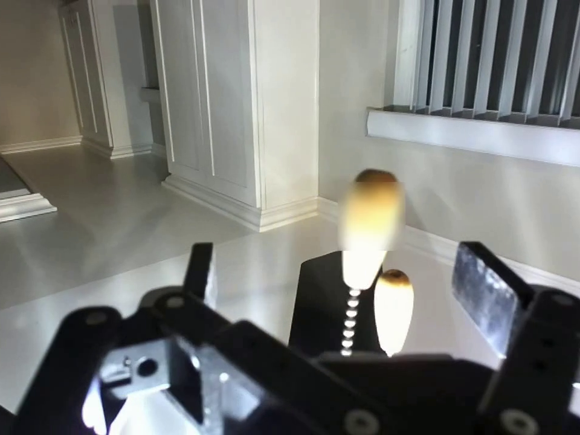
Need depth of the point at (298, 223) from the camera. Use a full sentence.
The distance between the lens and the point at (298, 223) is 75.3 inches.
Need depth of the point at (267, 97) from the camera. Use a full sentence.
The distance between the lens and the point at (267, 97) is 67.6 inches.
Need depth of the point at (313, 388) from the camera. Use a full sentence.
The distance between the lens and the point at (313, 388) is 3.1 inches.
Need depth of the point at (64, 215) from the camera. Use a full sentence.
The distance between the lens and the point at (64, 215) is 79.3 inches.
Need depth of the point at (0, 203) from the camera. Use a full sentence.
The distance between the lens and the point at (0, 203) is 77.4 inches.
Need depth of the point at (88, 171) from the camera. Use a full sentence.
The distance between the lens and the point at (88, 171) is 111.8 inches.
